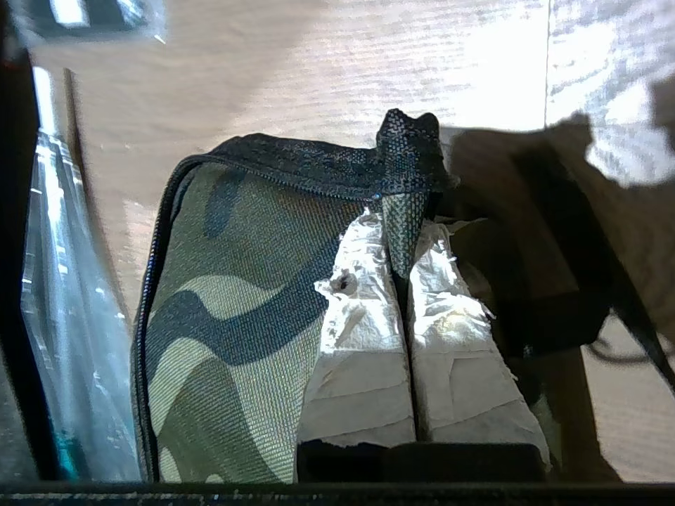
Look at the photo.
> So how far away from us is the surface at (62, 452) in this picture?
58.4 cm
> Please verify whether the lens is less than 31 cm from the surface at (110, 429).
No
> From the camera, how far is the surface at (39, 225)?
55.2 cm
